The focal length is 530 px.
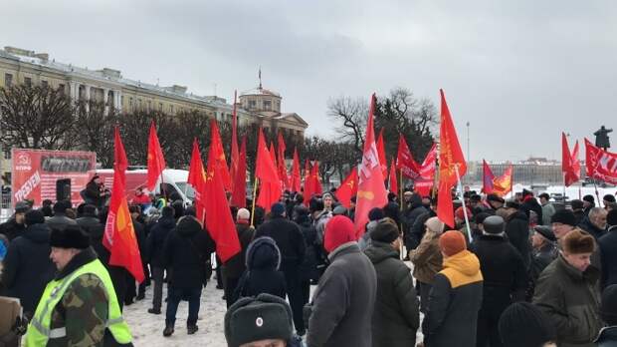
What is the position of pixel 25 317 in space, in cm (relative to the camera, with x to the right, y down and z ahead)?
(-221, 112, 417)

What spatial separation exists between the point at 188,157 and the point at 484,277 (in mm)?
45173

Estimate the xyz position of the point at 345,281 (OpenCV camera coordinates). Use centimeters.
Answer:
(27, 77, 381)

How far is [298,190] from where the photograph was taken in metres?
17.9

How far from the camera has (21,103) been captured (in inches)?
1283

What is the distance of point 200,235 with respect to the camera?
7.78 m

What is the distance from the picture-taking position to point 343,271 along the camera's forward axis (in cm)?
383

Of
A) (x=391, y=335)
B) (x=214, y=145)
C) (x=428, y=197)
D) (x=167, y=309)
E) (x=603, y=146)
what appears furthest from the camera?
(x=603, y=146)

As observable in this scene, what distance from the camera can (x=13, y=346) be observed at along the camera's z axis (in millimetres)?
3705

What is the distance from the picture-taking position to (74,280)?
3.29 m

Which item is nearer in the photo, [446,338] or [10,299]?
[10,299]

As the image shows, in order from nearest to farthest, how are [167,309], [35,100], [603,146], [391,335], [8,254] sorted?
[391,335] < [8,254] < [167,309] < [603,146] < [35,100]

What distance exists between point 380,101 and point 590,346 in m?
57.0

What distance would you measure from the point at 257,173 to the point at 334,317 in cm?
662

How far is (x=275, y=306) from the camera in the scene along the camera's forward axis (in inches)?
90.2

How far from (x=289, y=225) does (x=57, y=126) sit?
103ft

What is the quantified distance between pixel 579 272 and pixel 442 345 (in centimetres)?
128

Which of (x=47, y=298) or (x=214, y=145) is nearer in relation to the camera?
(x=47, y=298)

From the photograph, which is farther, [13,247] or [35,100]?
[35,100]

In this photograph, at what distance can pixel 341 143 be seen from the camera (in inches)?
2645

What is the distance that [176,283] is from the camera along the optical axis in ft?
24.3

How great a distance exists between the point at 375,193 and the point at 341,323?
2.91 metres

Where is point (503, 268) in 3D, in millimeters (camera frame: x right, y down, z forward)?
(1885, 921, 5168)
